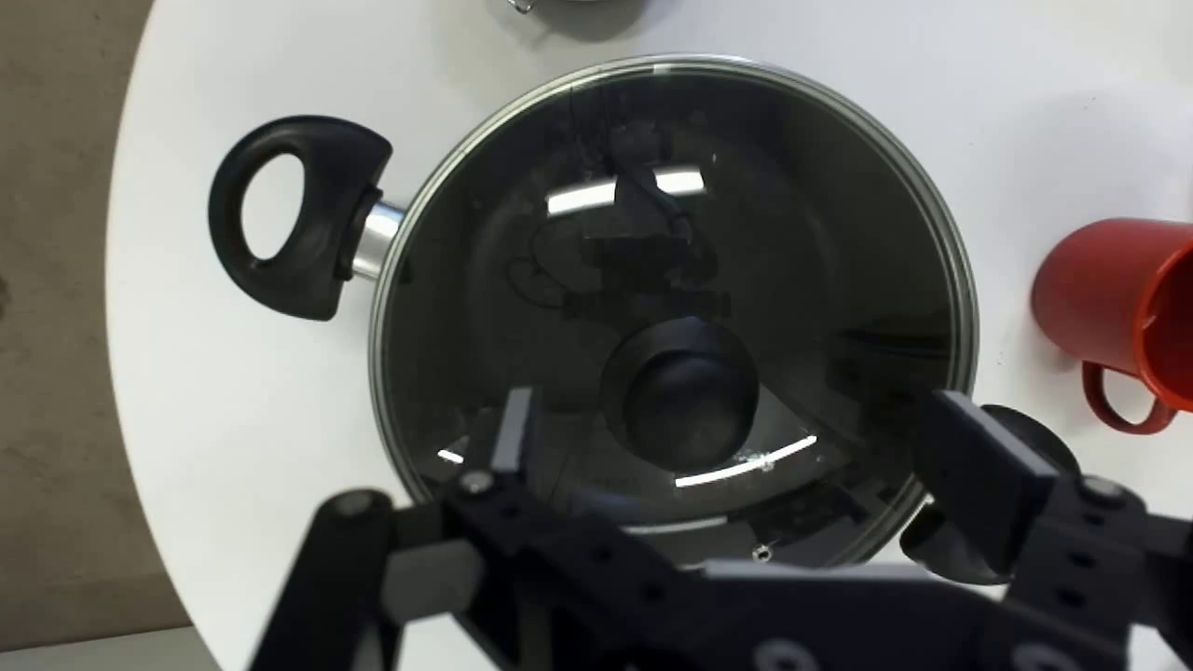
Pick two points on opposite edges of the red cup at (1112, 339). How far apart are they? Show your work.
Real span ≈ 11.3 cm
Opposite edges: (1112, 219), (1112, 427)
Span in pixels = 427 - 219 = 208 px
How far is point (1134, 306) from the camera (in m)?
0.31
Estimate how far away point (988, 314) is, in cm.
39.8
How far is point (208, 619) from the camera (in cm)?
44.8
